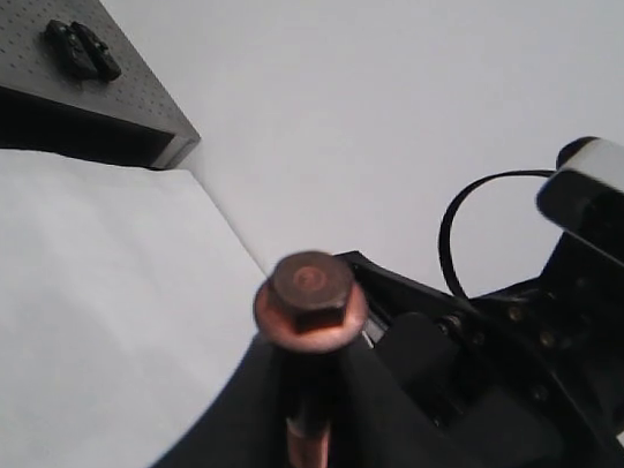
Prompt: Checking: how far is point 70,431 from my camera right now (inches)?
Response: Approximately 17.0 in.

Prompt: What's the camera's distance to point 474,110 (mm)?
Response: Approximately 747 mm.

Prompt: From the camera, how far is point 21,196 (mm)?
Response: Approximately 566 mm.

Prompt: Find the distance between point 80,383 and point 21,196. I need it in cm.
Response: Approximately 21.2 cm.

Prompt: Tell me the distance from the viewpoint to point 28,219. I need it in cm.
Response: Approximately 55.1 cm.

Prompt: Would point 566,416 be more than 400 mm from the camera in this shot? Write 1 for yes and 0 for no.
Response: 0

